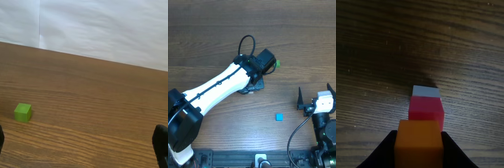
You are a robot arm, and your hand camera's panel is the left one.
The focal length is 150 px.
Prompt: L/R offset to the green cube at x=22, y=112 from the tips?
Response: Left by 11.2 cm

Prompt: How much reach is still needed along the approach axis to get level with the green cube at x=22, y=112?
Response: 16.6 cm

